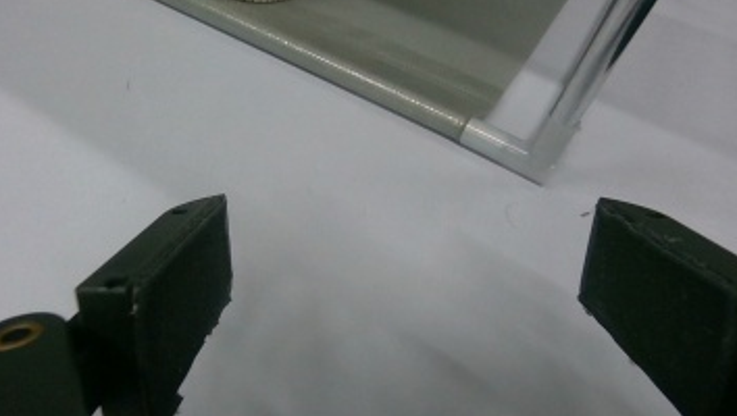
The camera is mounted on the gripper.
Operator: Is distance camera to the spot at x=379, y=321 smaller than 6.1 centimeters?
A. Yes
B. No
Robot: B
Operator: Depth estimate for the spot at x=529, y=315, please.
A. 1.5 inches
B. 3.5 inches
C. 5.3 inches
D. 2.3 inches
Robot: C
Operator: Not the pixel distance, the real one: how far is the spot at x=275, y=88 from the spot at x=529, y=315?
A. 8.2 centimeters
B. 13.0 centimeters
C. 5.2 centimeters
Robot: B
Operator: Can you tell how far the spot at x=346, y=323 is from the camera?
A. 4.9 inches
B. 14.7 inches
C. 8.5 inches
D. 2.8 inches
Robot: A
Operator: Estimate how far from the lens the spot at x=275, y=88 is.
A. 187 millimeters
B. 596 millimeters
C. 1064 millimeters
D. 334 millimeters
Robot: A
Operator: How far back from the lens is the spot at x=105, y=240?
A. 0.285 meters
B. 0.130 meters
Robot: B
